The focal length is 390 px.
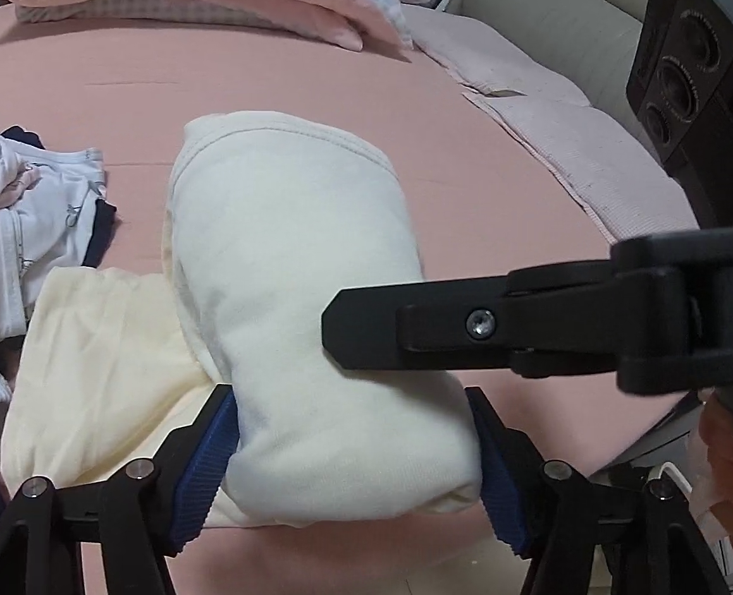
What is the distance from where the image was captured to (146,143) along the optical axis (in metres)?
0.33

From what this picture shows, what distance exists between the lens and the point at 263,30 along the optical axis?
24.61 inches

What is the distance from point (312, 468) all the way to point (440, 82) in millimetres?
785

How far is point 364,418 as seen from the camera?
97 millimetres

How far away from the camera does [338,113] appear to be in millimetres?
467

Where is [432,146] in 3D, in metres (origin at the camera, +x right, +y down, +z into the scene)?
(0.092, -0.205, 0.487)

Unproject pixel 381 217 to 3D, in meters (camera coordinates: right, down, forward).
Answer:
(0.006, -0.028, 0.134)

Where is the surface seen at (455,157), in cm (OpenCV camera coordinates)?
(12.3, -18.9, 48.4)

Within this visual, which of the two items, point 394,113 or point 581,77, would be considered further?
point 581,77

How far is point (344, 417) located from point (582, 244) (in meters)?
0.48

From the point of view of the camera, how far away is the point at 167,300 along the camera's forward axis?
0.708 feet

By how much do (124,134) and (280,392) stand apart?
15.03 inches

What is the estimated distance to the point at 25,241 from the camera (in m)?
0.17

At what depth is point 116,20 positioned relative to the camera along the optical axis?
525mm

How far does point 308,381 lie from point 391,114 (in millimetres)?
505

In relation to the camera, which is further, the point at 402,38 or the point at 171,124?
the point at 402,38

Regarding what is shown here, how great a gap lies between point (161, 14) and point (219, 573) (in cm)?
90.5

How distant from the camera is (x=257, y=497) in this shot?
0.10 meters

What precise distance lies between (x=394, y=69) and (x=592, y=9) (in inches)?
31.55

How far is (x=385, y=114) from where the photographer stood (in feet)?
1.66

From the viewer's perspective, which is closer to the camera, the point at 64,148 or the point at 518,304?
the point at 518,304

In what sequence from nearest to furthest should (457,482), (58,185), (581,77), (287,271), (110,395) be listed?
(457,482), (287,271), (110,395), (58,185), (581,77)

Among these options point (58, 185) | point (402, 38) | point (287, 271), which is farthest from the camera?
point (402, 38)
